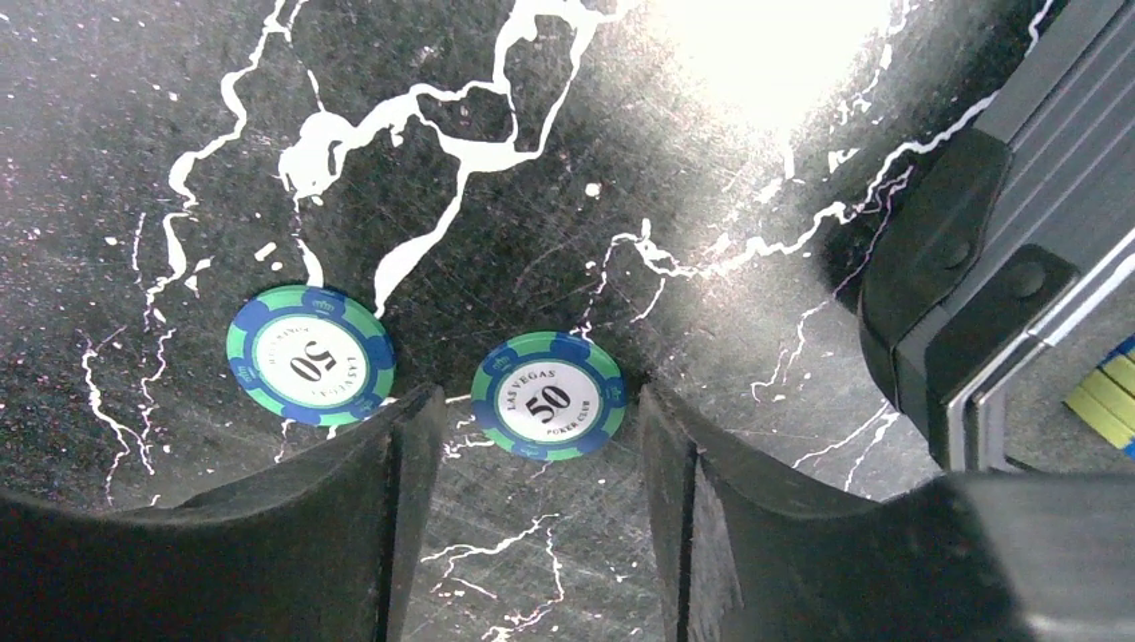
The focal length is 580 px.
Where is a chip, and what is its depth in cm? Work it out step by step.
Location: (309, 347)
Endpoints: (227, 334), (392, 375)
Size in pixels = √((392 − 227)² + (375 − 334)²) = 170 px
Real size ≈ 4.0 cm
Depth = focal length × real size ÷ size in pixels = 580 × 4.0 ÷ 170 = 13.6 cm
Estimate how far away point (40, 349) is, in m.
0.144
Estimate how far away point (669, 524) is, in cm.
10.9
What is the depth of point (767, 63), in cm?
11.1
